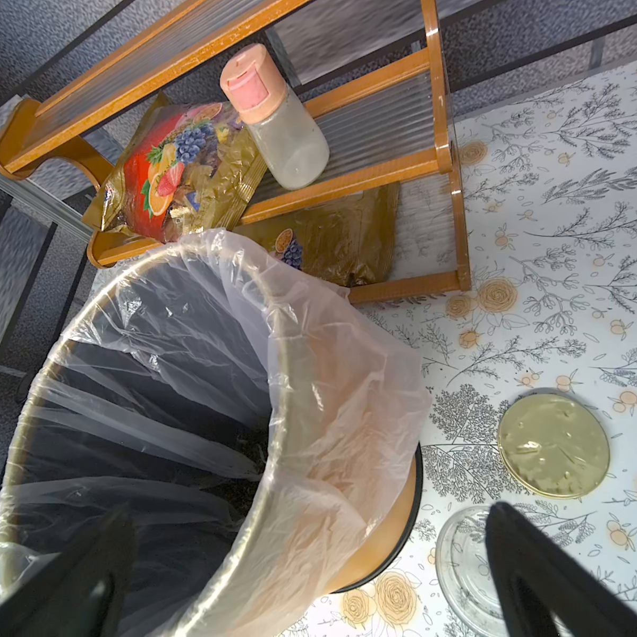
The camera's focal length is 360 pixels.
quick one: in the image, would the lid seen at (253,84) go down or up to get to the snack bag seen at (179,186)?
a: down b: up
a
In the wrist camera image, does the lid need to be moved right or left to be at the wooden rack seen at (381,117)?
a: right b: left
a
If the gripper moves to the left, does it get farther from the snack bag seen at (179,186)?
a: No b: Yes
a
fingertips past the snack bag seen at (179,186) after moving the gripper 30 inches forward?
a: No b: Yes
b
